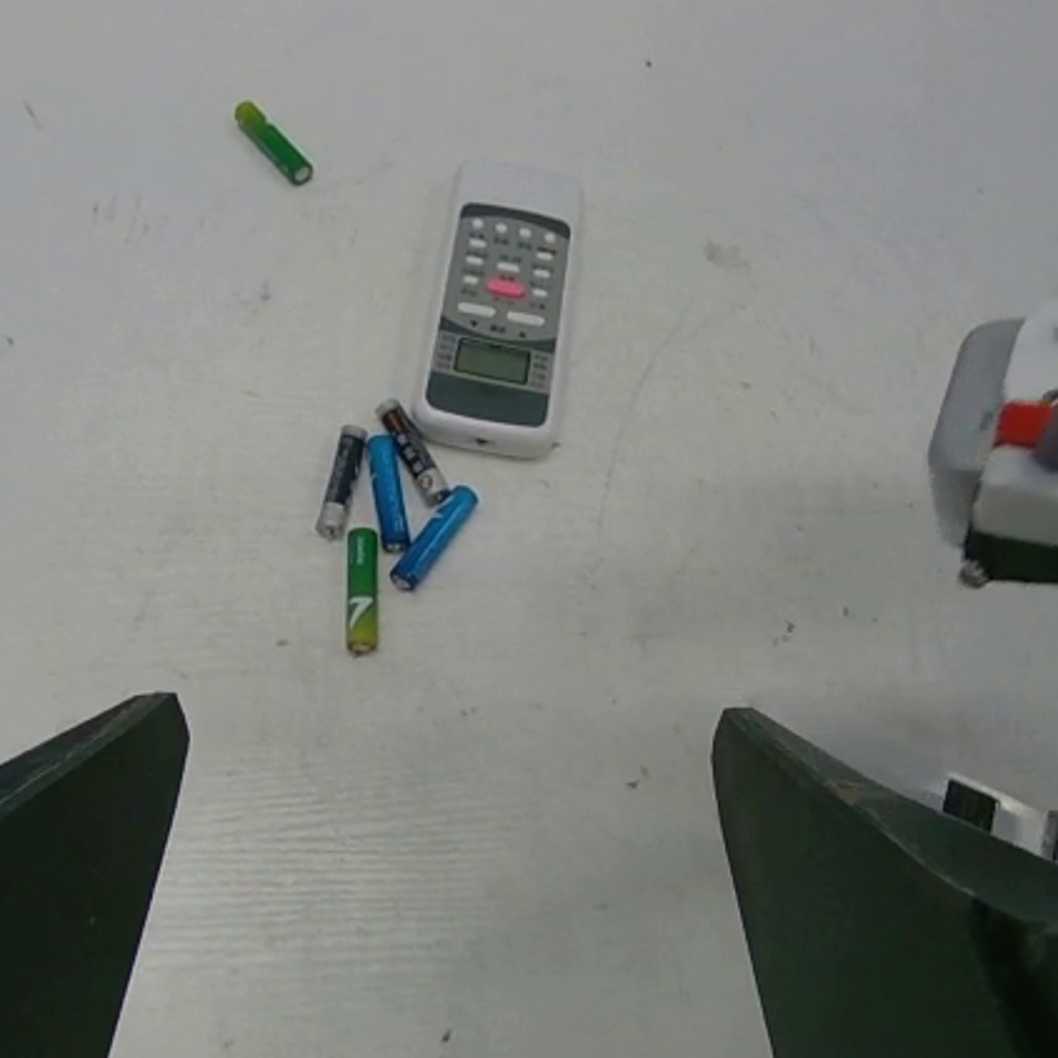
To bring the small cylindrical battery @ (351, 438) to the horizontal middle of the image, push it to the right.
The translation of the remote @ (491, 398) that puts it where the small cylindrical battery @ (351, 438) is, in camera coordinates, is 50 mm left, 15 mm down and 3 mm back.
